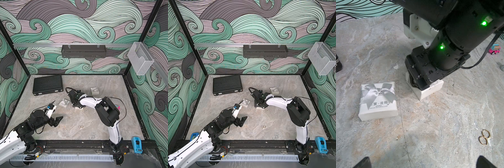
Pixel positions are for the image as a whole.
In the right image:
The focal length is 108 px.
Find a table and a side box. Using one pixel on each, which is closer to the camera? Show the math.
Table: pixel (438, 116), depth: about 27.2 cm
Side box: pixel (378, 101), depth: about 22.4 cm
Compare the depths: 22.4 < 27.2
Answer: side box
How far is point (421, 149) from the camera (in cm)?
22.6
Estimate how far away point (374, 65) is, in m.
0.33
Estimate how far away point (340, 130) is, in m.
0.22
